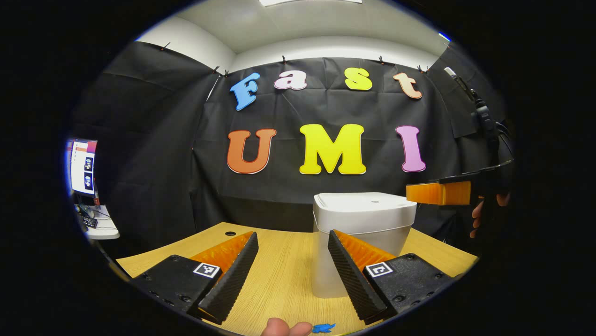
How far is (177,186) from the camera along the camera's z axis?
0.649m

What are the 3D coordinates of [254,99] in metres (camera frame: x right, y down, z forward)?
(-0.283, -0.511, 0.867)

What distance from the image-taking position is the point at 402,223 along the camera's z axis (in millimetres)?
198

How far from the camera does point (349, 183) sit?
27.92 inches

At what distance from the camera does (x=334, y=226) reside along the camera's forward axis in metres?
0.210

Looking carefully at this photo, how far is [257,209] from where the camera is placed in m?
0.725

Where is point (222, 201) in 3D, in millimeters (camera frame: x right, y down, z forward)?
(-420, 213, 745)

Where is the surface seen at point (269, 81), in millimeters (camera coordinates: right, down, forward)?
(-195, -689, 876)

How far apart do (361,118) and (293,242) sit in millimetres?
804

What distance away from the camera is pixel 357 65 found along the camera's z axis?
0.804 m

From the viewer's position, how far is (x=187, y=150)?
727 mm

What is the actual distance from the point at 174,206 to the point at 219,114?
71.4 centimetres

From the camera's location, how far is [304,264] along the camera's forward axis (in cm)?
40.8

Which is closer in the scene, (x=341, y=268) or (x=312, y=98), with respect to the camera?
(x=341, y=268)

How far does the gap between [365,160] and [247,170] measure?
2.074 ft

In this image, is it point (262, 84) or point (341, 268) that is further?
point (262, 84)

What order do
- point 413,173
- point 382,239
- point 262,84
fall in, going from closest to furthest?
point 382,239
point 413,173
point 262,84

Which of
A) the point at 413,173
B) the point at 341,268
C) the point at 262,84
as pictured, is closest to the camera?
the point at 341,268

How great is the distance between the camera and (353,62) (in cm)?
81.1

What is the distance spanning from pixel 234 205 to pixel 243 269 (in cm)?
73.0

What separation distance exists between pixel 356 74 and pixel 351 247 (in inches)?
43.73

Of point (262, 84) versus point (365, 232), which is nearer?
point (365, 232)

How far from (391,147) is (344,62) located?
802mm
